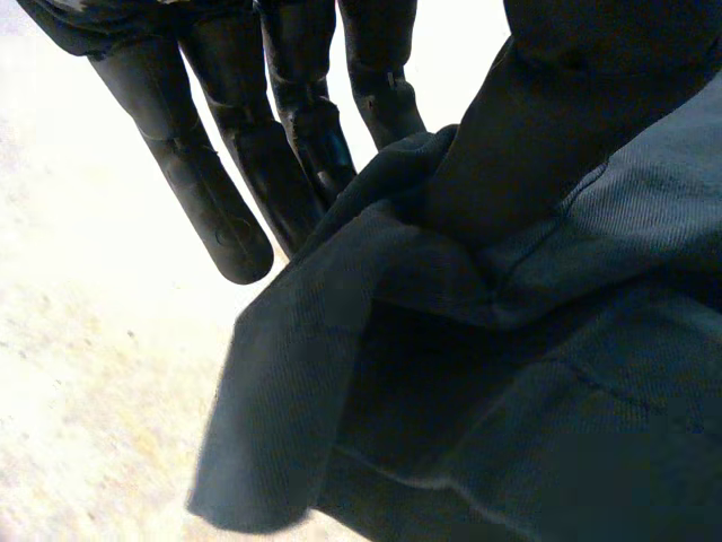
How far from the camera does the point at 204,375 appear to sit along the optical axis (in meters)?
0.698

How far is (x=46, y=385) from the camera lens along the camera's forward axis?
2.189 ft

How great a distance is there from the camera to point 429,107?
34.77 inches

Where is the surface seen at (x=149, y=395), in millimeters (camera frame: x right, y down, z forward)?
(-328, 187, 680)

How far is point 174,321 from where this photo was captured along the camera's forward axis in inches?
28.37

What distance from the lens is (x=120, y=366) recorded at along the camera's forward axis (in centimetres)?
68.8

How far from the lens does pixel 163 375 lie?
2.269 feet

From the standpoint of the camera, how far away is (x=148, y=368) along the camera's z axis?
0.692 m

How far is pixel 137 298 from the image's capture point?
0.725 m

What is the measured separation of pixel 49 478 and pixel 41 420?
8.3 centimetres

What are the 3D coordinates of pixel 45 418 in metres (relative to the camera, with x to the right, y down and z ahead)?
(-0.471, 0.214, 0.654)

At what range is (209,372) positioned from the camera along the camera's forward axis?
0.701 m

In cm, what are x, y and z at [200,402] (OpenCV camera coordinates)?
(-25.1, 19.8, 68.5)
